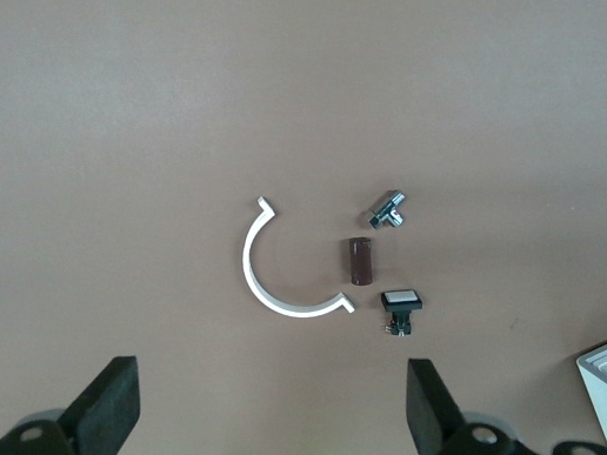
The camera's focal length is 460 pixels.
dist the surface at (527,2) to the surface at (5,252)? 765 millimeters
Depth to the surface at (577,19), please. 587 millimeters
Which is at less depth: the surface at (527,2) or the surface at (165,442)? the surface at (527,2)
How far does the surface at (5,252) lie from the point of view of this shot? 607 millimeters
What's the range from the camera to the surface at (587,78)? 604 millimeters
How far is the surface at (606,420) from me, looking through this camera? 662 millimeters
